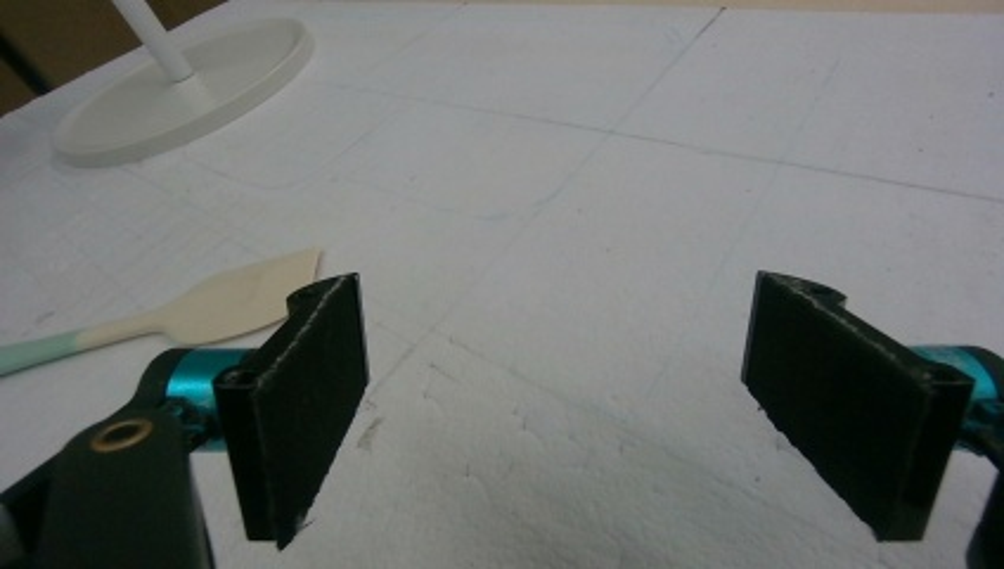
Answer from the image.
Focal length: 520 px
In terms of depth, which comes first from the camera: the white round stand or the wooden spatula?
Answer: The wooden spatula
